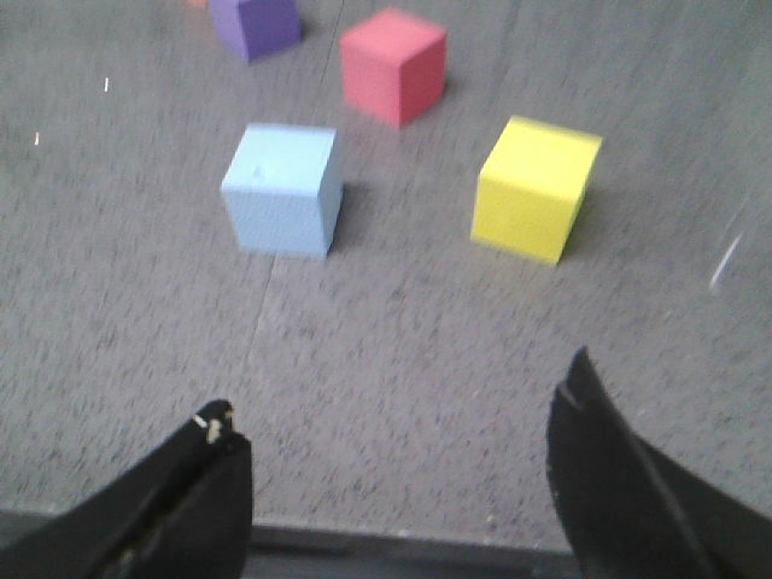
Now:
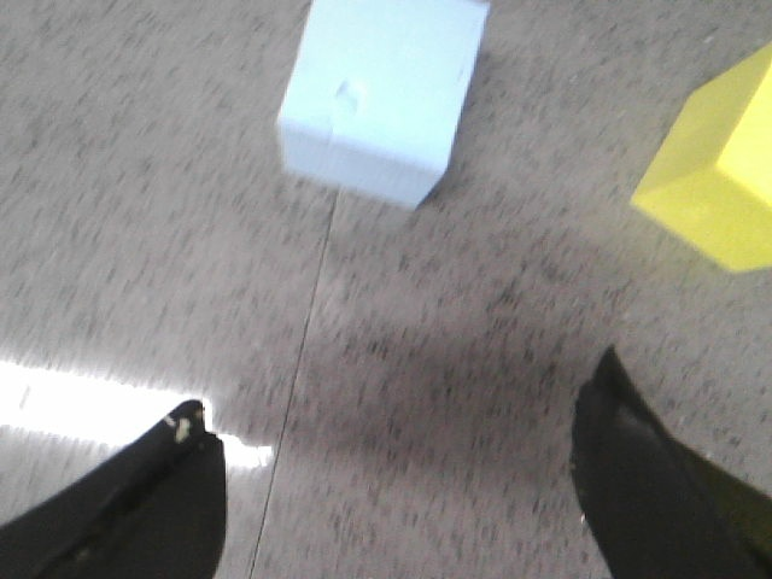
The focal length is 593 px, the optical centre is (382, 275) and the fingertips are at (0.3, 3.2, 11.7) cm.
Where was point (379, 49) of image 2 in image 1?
[277, 154]
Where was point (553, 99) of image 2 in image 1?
[409, 198]
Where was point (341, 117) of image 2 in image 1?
[257, 184]
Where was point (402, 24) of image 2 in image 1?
[289, 143]
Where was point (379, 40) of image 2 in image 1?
[277, 150]
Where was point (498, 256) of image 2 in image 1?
[388, 273]
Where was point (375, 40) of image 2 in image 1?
[275, 151]
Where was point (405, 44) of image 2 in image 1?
[291, 150]
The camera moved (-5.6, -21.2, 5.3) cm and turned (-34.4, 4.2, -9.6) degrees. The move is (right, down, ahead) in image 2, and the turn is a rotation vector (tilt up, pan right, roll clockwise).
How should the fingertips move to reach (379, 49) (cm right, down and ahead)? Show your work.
Same point in image 1: (277, 154)
Lens distortion: small
Without the rotation = (277, 154) rotated by (34.4, -4.2, 9.6) degrees = (246, -377)
Shift in y = -377 − 49 = -426 px
Pixels from centre = -377 − 275 = -652 px
Depth = (focal length × move down − pixels from centre × move ahead) / shift = (593 × (-21.2) − (-652) × 5.3) / (-426) = (-12571.6 − (-3455.6)) / (-426) = -9116 / (-426) = 21.4 cm
Right of the camera = (x − centre x) × depth / focal length = (379 − 382) × 21.4 / 593 = -0.1 cm
Down from the camera = (y − centre y) × depth / focal length = (49 − 275) × 21.4 / 593 = -8.2 cm
From the fingertips = (right, down, depth) − fingertips = (-0.1, -8.2, 21.4) − (0.3, 3.2, 11.7) = (-0.4, -11.4, 9.7) cm
Between the fingers? no
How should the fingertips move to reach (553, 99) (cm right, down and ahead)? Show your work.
Same point in image 1: (409, 198)
Lens distortion: small
Without the rotation = (409, 198) rotated by (34.4, -4.2, 9.6) degrees = (420, -248)
Shift in y = -248 − 99 = -347 px
Pixels from centre = -248 − 275 = -523 px
Depth = (focal length × move down − pixels from centre × move ahead) / shift = (593 × (-21.2) − (-523) × 5.3) / (-347) = (-12571.6 − (-2771.9)) / (-347) = -9799.7 / (-347) = 28.2 cm
Right of the camera = (x − centre x) × depth / focal length = (553 − 382) × 28.2 / 593 = 8.1 cm
Down from the camera = (y − centre y) × depth / focal length = (99 − 275) × 28.2 / 593 = -8.4 cm
From the fingertips = (right, down, depth) − fingertips = (8.1, -8.4, 28.2) − (0.3, 3.2, 11.7) = (7.8, -11.6, 16.5) cm
Between the fingers? no
